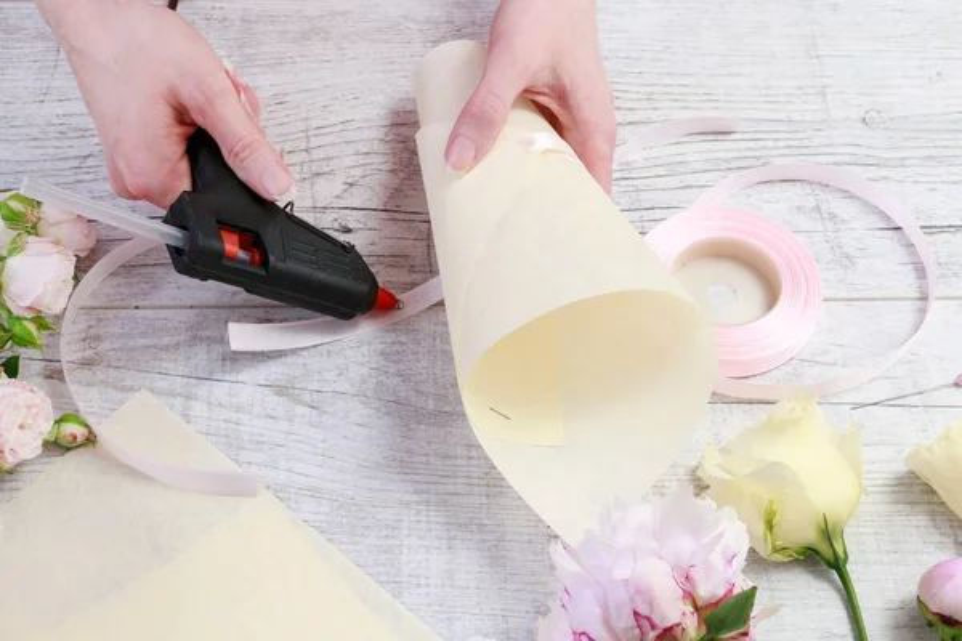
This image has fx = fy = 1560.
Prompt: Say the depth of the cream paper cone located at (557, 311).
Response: 84.9 centimetres.

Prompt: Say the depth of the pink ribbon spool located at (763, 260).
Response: 89.0 centimetres.

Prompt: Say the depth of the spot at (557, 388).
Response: 84.7 centimetres.

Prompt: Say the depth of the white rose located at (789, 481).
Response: 76.9 centimetres.

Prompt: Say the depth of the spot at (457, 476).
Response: 84.6 centimetres.

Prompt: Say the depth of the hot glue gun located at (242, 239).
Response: 82.0 centimetres.

